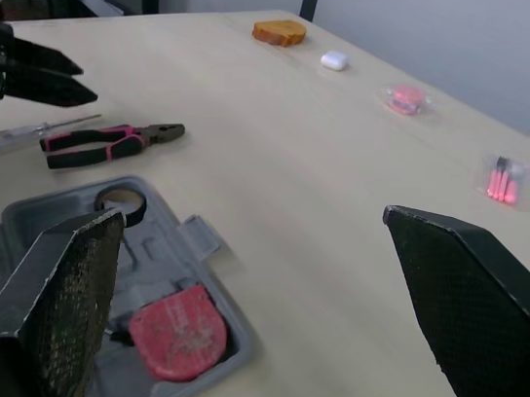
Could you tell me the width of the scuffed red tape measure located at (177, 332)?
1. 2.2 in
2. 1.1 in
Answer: 1.
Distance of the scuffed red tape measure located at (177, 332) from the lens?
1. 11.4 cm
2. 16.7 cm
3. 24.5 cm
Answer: 3.
